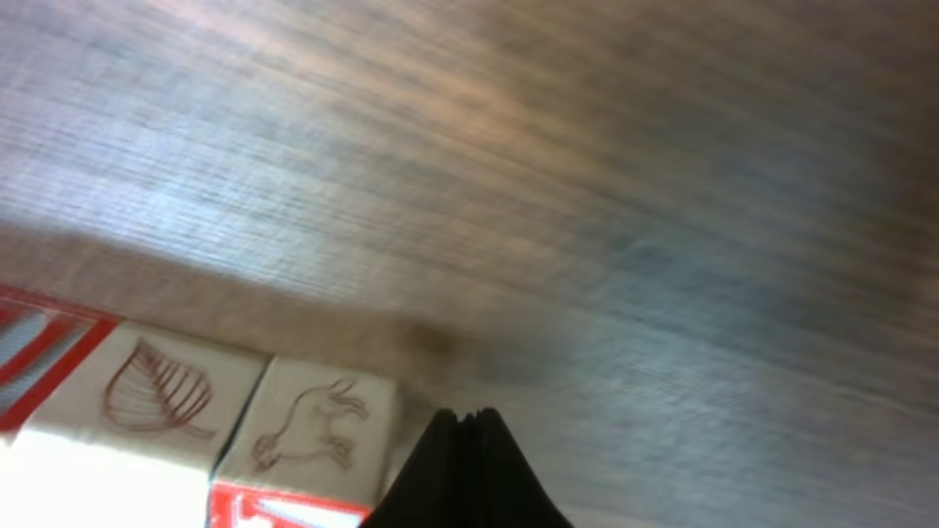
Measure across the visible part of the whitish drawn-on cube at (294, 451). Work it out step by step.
Actual size ≈ 2.8 cm
Opposite edges: (235, 440), (385, 470)
Size in the image = √((385 − 235)² + (470 − 440)²) = 153 px
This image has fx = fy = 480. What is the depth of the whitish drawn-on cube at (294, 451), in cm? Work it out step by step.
Distance = focal length × actual size ÷ size in the image = 480 × 2.8 ÷ 153 = 8.8 cm
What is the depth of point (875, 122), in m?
0.074
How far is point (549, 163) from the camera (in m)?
0.079
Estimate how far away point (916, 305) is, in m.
0.093
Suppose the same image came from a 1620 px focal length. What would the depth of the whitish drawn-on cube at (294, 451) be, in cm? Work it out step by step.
Distance = focal length × actual size ÷ size in the image = 1620 × 2.8 ÷ 153 = 29.6 cm
